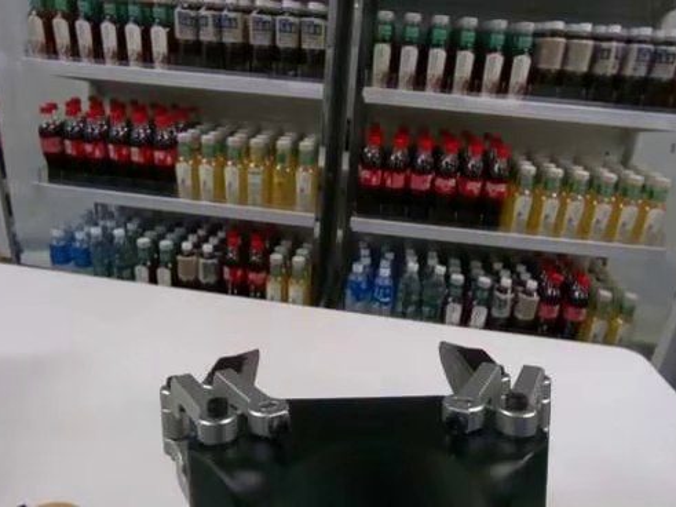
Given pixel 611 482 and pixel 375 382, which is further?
pixel 375 382

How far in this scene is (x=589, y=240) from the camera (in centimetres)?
128.7

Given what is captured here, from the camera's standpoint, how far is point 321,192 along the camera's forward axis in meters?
1.24

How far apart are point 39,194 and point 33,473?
1.35 metres

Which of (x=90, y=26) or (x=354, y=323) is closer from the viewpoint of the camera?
(x=354, y=323)

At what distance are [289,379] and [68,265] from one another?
4.284ft

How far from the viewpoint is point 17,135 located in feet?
4.52

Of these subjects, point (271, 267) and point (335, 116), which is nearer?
point (335, 116)

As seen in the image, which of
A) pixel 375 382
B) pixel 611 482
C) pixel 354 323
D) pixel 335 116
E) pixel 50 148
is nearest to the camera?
pixel 611 482

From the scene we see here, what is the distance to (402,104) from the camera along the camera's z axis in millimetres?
1231

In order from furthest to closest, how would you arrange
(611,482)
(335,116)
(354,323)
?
(335,116) > (354,323) > (611,482)

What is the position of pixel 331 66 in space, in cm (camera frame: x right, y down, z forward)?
(-1.7, -46.3, 113.8)

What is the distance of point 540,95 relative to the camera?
1.24 metres

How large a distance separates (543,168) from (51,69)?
1.44 metres

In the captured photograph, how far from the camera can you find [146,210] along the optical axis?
5.413ft

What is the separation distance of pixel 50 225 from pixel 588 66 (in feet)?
5.59

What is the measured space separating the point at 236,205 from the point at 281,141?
236 mm

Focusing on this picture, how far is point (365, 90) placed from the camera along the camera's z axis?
47.69 inches

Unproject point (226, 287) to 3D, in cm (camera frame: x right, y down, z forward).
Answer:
(-36.1, 11.0, 148.0)

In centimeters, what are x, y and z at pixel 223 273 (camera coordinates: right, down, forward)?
(-36.5, 6.4, 146.1)

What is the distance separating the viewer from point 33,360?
1.583 feet

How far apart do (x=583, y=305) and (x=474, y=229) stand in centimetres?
39.5

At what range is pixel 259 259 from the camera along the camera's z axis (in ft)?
4.64
